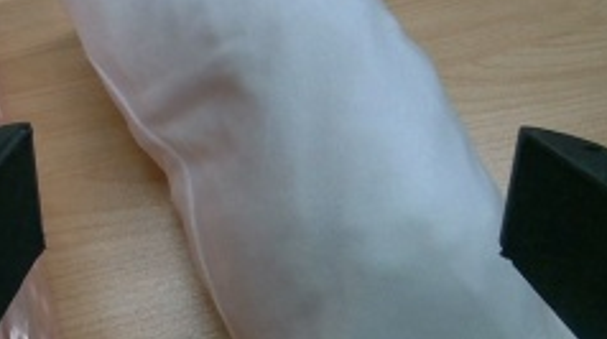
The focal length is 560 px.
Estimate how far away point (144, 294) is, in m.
0.193
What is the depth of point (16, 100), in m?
0.233
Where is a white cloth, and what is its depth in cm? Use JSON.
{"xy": [271, 80], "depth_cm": 14.2}
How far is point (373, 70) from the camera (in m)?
0.135
